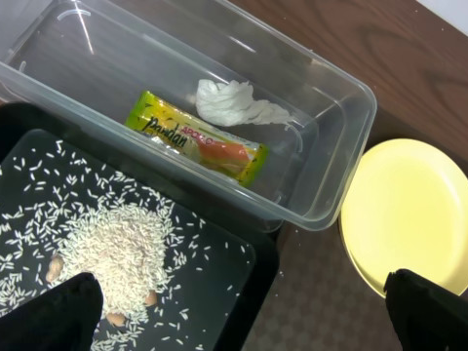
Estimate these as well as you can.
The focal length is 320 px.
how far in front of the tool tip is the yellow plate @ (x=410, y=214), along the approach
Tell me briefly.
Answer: Close to 239 millimeters.
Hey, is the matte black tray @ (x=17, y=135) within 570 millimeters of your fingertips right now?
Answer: Yep
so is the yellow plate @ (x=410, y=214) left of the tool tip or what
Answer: Nope
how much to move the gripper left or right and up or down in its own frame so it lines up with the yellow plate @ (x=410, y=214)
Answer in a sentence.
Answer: The gripper should go 197 millimeters to the right and 129 millimeters down.
